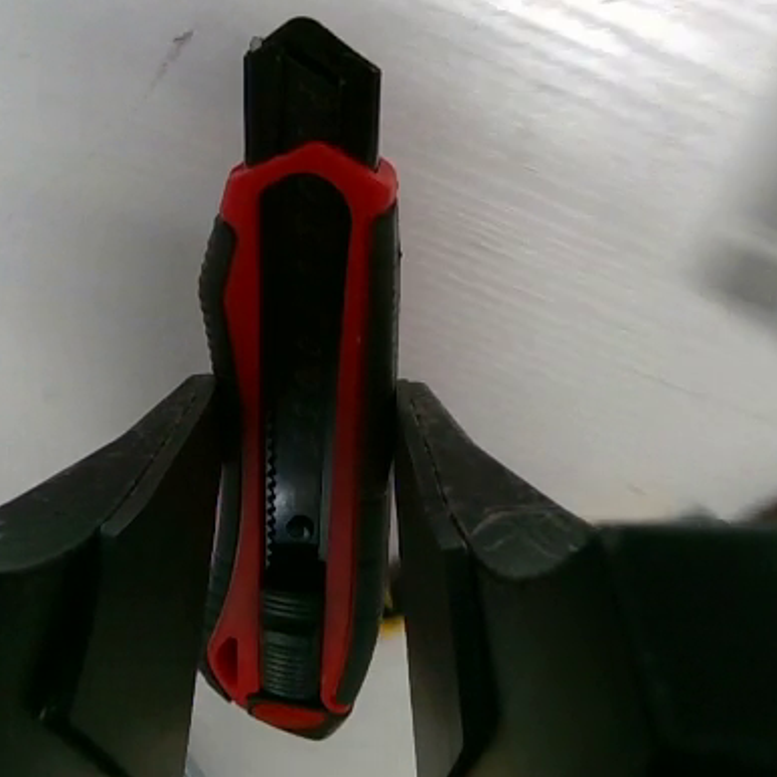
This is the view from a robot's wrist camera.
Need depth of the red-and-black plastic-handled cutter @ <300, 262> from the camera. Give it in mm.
123 millimeters
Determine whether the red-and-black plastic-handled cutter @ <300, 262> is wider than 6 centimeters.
No
